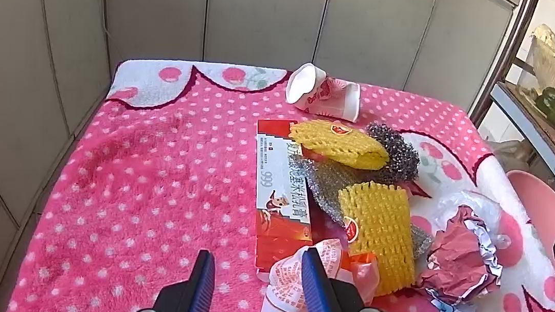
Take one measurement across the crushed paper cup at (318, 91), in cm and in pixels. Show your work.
Actual span ≈ 9.1 cm
Edge pixels: (289, 79), (359, 109)
Span in pixels = sqrt((359 - 289)^2 + (109 - 79)^2) = 76 px
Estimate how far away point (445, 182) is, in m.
0.32
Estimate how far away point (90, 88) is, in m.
0.97
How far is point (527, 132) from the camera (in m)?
0.51
